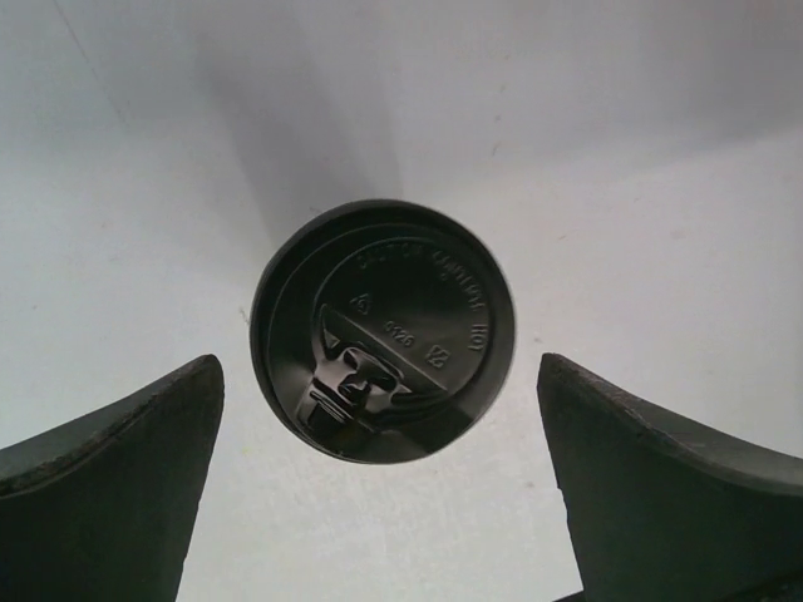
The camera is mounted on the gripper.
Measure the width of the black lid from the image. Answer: 8.6 cm.
